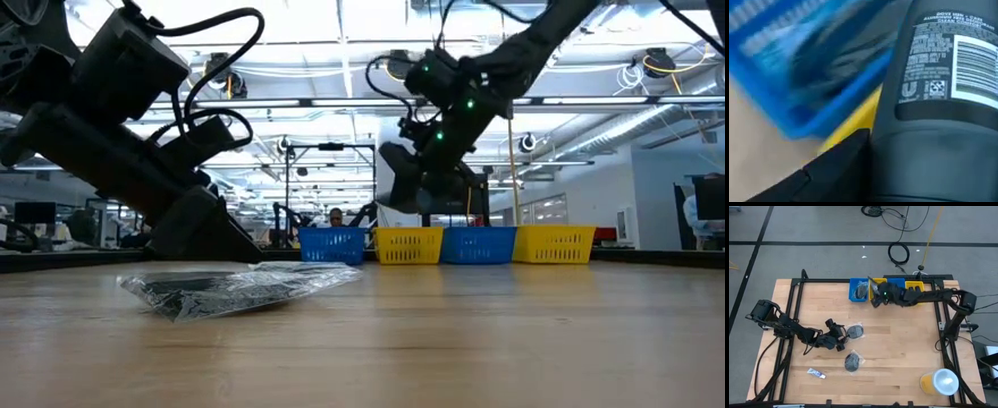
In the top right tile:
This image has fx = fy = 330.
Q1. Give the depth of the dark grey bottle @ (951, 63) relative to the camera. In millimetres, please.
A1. Roughly 88 mm.

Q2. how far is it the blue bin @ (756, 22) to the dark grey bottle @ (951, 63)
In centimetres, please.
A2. Roughly 16.2 cm.

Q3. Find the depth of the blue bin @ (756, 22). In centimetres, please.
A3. Roughly 21.6 cm.

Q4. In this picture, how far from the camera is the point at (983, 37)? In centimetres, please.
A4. Roughly 9.3 cm.

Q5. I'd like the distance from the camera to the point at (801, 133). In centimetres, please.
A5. Roughly 14.5 cm.

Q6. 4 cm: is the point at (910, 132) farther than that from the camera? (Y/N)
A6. Y.

